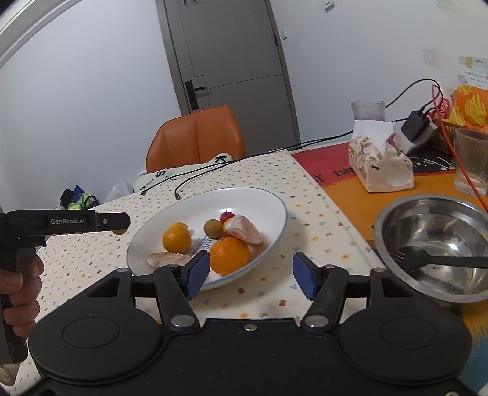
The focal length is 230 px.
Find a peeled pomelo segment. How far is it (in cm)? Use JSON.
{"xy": [239, 227], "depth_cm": 21.2}
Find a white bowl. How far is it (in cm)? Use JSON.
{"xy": [261, 206], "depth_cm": 31.1}
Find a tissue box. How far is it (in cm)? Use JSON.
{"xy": [383, 169], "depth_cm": 30.6}
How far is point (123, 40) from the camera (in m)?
1.266
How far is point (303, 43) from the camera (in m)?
1.168
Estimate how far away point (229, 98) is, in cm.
162.9
